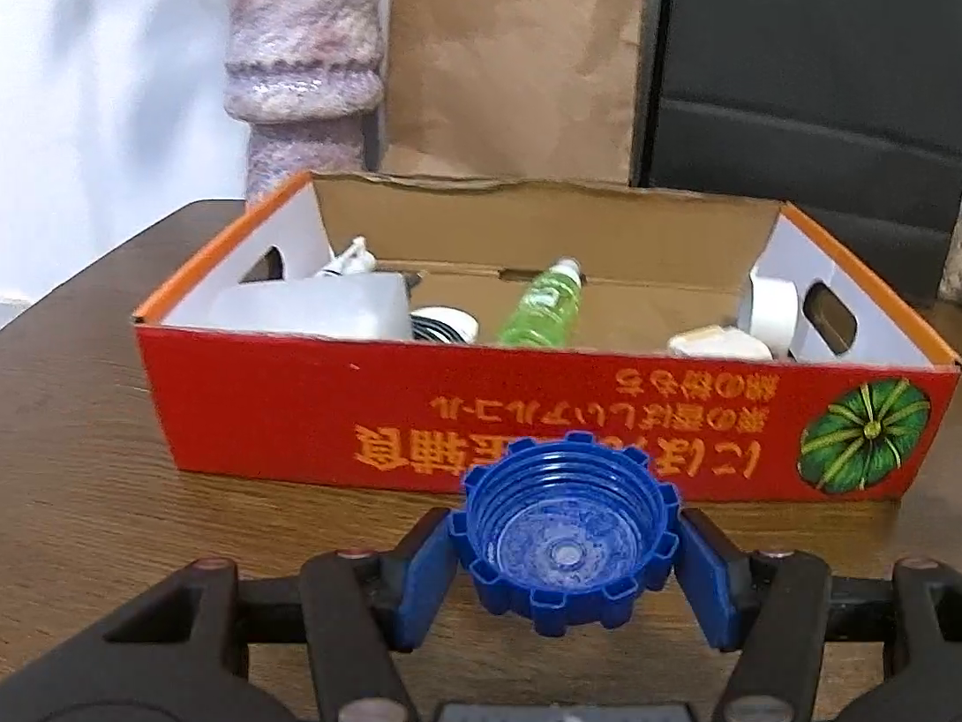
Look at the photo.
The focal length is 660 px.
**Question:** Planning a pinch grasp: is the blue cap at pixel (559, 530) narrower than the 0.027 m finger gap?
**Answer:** no

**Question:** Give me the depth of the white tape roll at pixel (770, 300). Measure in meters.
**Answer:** 0.36

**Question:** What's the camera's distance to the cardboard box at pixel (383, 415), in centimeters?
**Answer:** 23

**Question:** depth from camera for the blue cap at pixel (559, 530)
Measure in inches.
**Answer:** 6

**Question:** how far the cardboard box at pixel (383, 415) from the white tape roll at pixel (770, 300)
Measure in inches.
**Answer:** 9

